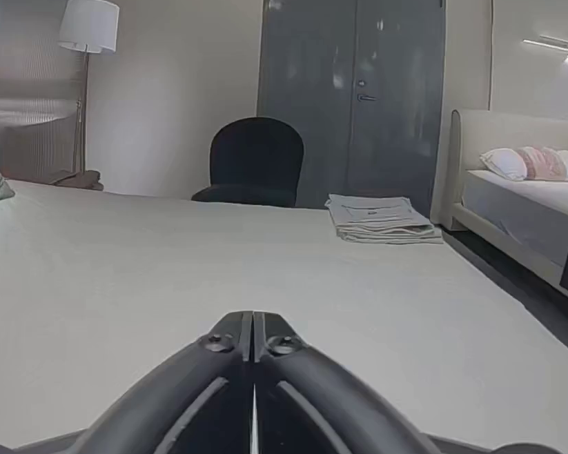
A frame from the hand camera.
- Looking at this photo, what's the depth of the spot at pixel [429, 74], in metres?
- About 2.74 m from the camera.
- Please tell me the depth of the spot at pixel [358, 180] as seen from the camera. I need it in metres.
- 2.98 m.
- How far is the spot at pixel [556, 234] from where the picture was taken, in metres?
- 1.64 m or so.
- Depth of the spot at pixel [304, 188] from the viewer, in metres?
- It's 2.97 m away.
